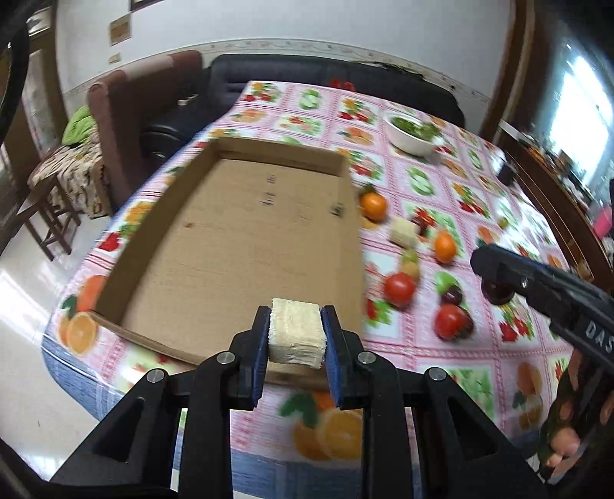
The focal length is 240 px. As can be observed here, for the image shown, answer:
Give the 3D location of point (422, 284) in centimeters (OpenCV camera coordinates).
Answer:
(14.0, 3.6, 23.2)

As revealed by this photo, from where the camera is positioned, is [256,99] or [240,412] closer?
[240,412]

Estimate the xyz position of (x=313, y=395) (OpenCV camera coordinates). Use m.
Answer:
(0.014, 0.106, 0.153)

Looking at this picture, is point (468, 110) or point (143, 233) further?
point (468, 110)

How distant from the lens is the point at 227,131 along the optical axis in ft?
1.352

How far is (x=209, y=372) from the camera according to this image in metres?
0.069

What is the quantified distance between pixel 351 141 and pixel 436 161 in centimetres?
20.4

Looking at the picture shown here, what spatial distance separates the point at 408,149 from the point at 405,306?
36.1 cm

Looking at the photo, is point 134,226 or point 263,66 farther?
point 263,66

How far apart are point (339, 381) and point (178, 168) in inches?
14.21

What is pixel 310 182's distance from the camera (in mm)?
320

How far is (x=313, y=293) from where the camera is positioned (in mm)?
208

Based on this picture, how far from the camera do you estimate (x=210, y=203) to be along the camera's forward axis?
0.271 metres

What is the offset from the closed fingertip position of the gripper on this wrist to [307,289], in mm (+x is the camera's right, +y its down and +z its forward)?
(11, -1, 79)

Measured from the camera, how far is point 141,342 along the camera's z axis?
0.430 feet

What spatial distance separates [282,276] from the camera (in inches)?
8.50

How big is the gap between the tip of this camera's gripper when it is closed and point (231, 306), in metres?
0.082

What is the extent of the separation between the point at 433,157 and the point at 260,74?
1327mm

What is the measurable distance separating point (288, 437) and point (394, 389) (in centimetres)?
11.3

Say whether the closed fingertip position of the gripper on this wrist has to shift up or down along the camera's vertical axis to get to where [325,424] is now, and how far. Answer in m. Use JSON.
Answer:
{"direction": "down", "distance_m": 0.089}

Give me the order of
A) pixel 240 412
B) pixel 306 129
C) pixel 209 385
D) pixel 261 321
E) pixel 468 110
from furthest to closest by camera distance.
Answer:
pixel 468 110 → pixel 306 129 → pixel 240 412 → pixel 261 321 → pixel 209 385

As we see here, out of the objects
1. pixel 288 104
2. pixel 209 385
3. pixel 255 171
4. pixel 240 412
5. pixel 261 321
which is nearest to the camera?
pixel 209 385

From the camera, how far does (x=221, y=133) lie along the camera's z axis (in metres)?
0.408

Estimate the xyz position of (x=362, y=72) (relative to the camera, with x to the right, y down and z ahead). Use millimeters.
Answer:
(431, -1152, 1159)

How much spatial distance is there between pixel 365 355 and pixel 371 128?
21.41 inches

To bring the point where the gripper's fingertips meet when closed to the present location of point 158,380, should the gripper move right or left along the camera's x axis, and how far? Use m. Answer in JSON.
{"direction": "left", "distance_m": 0.047}

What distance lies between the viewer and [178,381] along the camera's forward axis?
0.070 m
